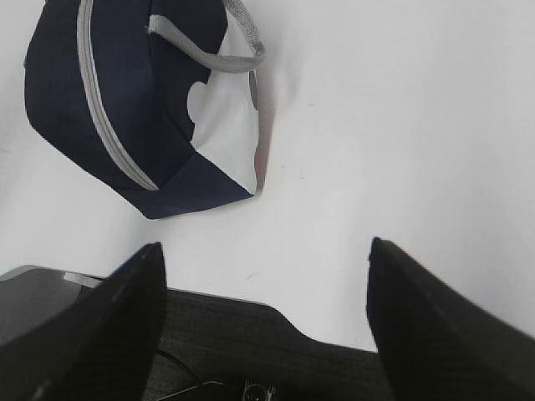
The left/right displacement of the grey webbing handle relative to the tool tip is 0.02 m left.
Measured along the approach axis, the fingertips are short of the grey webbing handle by 0.29 m.
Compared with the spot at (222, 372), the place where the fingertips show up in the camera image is higher.
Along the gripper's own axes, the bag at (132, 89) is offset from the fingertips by 0.10 m left, 0.01 m up and 0.23 m forward.
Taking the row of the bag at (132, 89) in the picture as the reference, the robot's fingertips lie below it.
